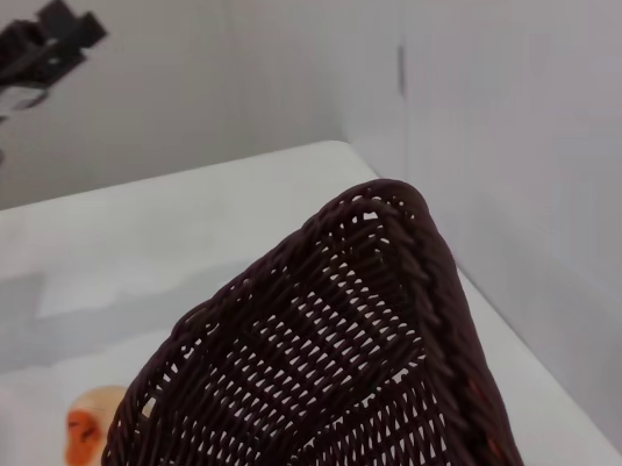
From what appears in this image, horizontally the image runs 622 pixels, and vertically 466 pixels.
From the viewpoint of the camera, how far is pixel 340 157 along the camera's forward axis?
786 millimetres

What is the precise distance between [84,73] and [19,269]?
400mm

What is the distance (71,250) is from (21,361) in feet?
0.512

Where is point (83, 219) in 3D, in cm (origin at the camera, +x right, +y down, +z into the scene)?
(-23.3, -1.4, 73.5)

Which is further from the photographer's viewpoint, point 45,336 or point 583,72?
point 45,336

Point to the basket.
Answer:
(329, 389)

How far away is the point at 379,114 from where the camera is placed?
65.2 centimetres

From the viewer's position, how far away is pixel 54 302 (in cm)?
61.7

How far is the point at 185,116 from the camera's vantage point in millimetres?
1060

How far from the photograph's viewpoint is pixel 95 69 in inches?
38.68

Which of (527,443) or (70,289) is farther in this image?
(70,289)

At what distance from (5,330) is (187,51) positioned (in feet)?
1.774

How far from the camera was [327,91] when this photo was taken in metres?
0.775

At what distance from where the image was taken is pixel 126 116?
1.032 m

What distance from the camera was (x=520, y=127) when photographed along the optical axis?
43.3cm

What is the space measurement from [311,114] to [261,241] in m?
0.247

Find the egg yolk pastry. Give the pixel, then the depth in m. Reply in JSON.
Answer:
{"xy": [88, 429], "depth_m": 0.449}

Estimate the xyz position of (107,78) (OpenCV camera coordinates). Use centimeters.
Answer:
(-28.1, -21.4, 99.5)

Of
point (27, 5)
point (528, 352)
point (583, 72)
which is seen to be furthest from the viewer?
point (27, 5)
